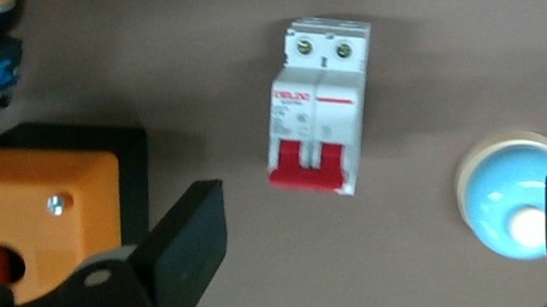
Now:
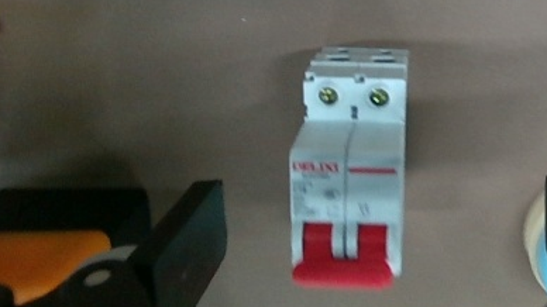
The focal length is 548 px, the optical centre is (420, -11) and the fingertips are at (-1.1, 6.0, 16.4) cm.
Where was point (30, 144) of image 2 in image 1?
[51, 85]
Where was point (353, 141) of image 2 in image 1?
[321, 80]
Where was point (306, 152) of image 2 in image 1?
[285, 85]
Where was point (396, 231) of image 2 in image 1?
[352, 151]
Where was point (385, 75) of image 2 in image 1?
[350, 34]
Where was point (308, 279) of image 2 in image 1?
[280, 182]
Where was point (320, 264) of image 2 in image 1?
[290, 171]
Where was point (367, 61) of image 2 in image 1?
[336, 25]
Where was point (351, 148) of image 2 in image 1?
[320, 84]
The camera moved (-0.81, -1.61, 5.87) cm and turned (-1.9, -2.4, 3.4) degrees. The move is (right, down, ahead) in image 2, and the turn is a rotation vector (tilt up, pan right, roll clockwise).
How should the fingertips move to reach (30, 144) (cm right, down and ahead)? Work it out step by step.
Match in image 1: (51, 85)
Lens distortion: small
Without the rotation = (51, 85) rotated by (1.9, 2.4, -3.4) degrees = (91, 84)
Shift in x = 91 - 30 = 61 px
Pixels from centre = 91 - 420 = -329 px
Depth = (focal length × move right - pixels from centre × move ahead) / shift = (548 × (-0.81) - (-329) × 5.87) / 61 = (-443.88 - (-1931.23)) / 61 = 1487.35 / 61 = 24.4 cm
Right of the camera ≈ -17.6 cm
Down from the camera ≈ 7.0 cm
Offset = (right, down, depth) - fingertips = (-17.6, 7.0, 24.4) - (-1.1, 6.0, 16.4) = (-16.5, 1.0, 8.0) cm
Between the fingers? no
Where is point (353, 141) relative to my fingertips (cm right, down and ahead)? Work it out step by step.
Match in image 1: (321, 80)
Lens distortion: small
Without the rotation = (321, 80) rotated by (1.9, 2.4, -3.4) degrees = (350, 66)
Shift in y = 66 - 141 = -75 px
Pixels from centre = 66 - (-11) = 77 px
Depth = (focal length × move down - pixels from centre × move ahead) / shift = (548 × (-1.61) - 77 × 5.87) / (-75) = (-882.28 - 451.99) / (-75) = -1334.27 / (-75) = 17.8 cm
Right of the camera = (x - centre x) × depth / focal length = (353 - 420) × 17.8 / 548 = -2.2 cm
Down from the camera = (y - centre y) × depth / focal length = (141 - (-11)) × 17.8 / 548 = 4.9 cm
Offset = (right, down, depth) - fingertips = (-2.2, 4.9, 17.8) - (-1.1, 6.0, 16.4) = (-1.1, -1.1, 1.4) cm
Between the fingers? maybe
